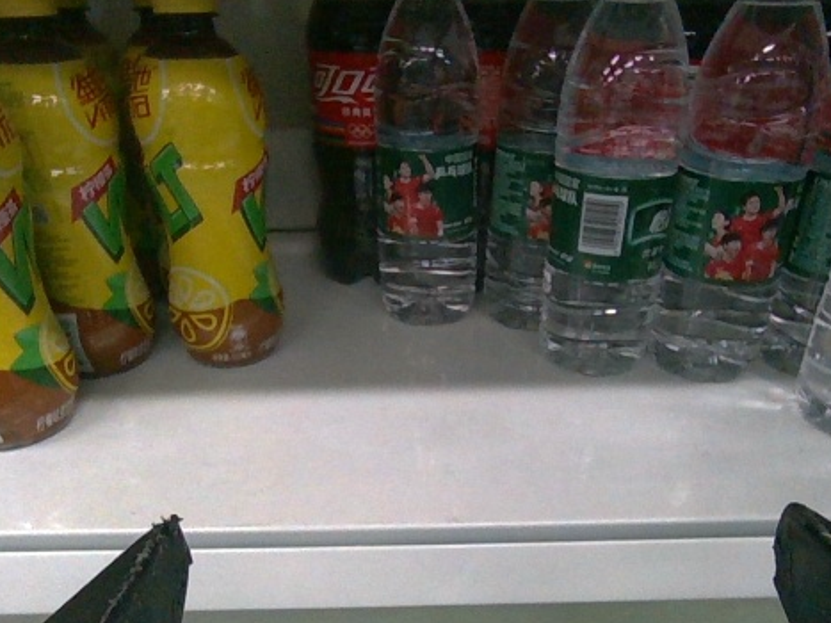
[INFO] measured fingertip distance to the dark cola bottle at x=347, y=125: 41.5 centimetres
